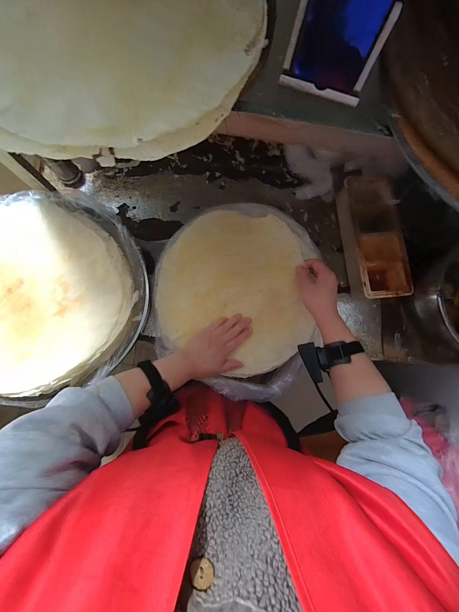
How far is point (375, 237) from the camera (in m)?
0.520
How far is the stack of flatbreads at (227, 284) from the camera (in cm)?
47.4
